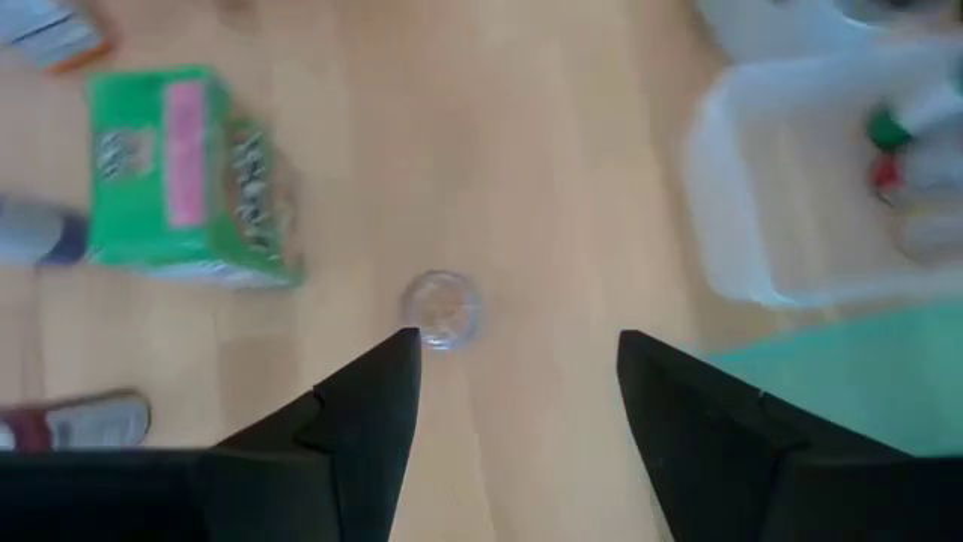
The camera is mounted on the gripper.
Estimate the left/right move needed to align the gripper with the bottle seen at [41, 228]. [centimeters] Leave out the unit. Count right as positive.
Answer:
-23.7
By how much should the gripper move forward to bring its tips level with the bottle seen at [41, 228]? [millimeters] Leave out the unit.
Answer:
145
